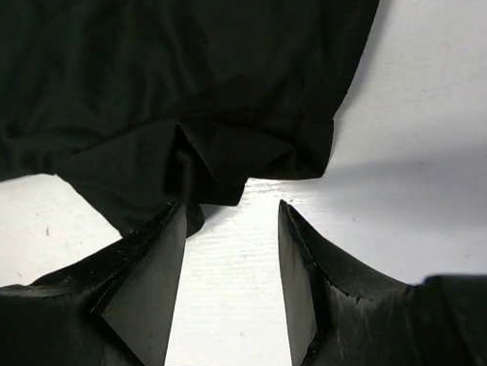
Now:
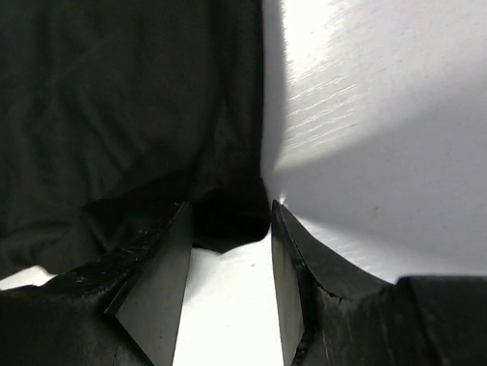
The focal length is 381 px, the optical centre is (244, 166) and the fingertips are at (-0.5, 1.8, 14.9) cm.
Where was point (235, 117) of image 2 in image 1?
[331, 57]
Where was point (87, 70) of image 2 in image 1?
out of view
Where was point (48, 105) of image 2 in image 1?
[119, 11]
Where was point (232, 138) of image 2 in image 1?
[323, 78]
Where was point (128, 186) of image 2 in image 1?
[188, 108]
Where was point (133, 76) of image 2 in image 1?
[229, 2]
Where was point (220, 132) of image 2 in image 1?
[311, 70]
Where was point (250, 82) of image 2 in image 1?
[356, 30]
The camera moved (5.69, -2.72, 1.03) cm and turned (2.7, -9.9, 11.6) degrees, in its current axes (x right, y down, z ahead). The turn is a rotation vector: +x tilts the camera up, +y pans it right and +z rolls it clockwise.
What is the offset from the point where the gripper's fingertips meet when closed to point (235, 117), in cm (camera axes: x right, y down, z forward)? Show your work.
Same point in image 1: (331, 57)
Lens distortion: small
With the camera's turn undone = (331, 57) rotated by (-2.7, 9.9, -11.6) degrees = (378, 49)
Disparity in x = 378 − 235 = 143 px
Pixels from centre = 378 − 244 = 134 px
Depth = (focal length × move right − pixels from centre × move ahead) ÷ disparity = (381 × 5.69 − 134 × 1.03) ÷ 143 = (2167.89 − 138.02) ÷ 143 = 2029.87 ÷ 143 = 14.2 cm
Right of the camera = (x − centre x) × depth ÷ focal length = (235 − 244) × 14.2 ÷ 381 = -0.3 cm
Down from the camera = (y − centre y) × depth ÷ focal length = (117 − 166) × 14.2 ÷ 381 = -1.8 cm
From the fingertips = (right, down, depth) − fingertips = (-0.3, -1.8, 14.2) − (-0.5, 1.8, 14.9) = (0.2, -3.6, -0.7) cm
Between the fingers? no
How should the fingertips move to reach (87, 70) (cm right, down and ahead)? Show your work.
Same point in image 1: out of view, so can't triangulate
Depth by eye ≈ 17.3 cm
Right of the camera = (x − centre x) × depth ÷ focal length = (87 − 244) × 17.3 ÷ 381 = -7.1 cm
Down from the camera = (y − centre y) × depth ÷ focal length = (70 − 166) × 17.3 ÷ 381 = -4.4 cm
From the fingertips = (right, down, depth) − fingertips = (-7.1, -4.4, 17.3) − (-0.5, 1.8, 14.9) = (-6.6, -6.2, 2.4) cm
Between the fingers? no
